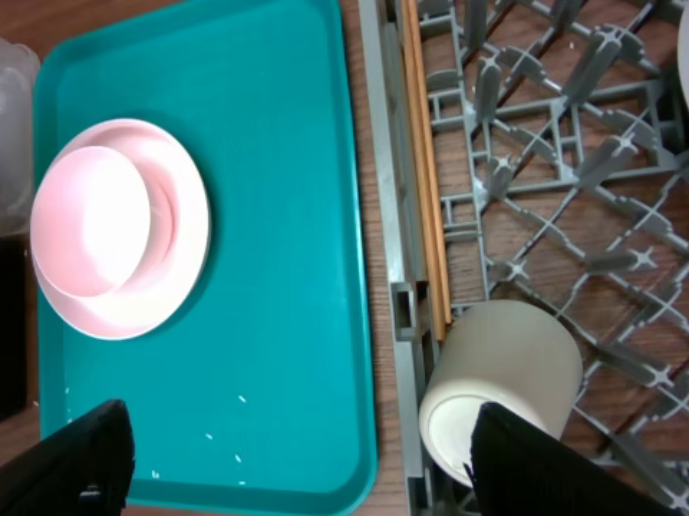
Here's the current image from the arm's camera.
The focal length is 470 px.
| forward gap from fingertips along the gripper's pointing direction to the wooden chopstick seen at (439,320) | 17.7 centimeters. |
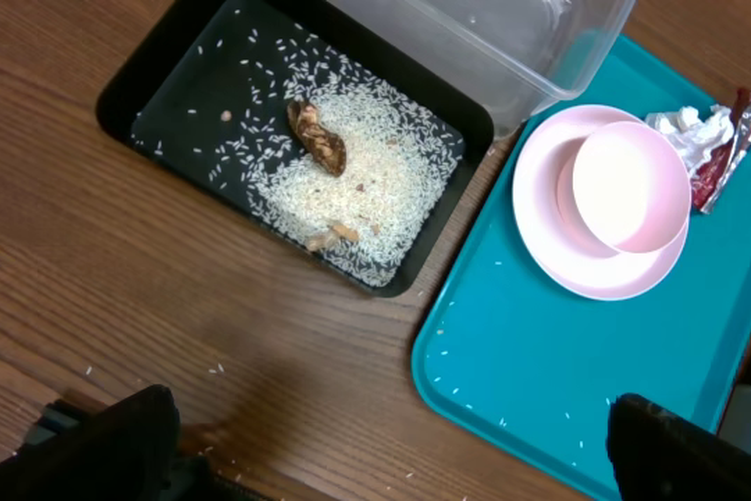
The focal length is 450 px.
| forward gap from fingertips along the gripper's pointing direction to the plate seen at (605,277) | 29.6 centimeters. |
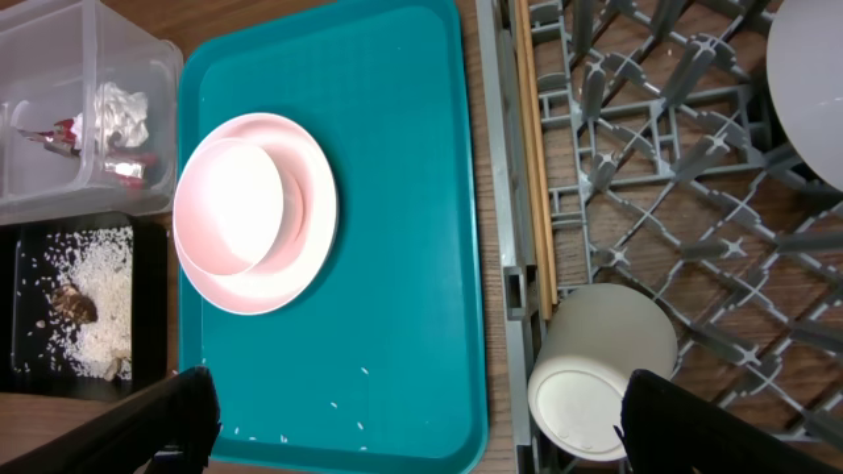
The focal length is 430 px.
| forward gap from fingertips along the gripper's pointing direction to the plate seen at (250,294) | 26.2 centimeters. |
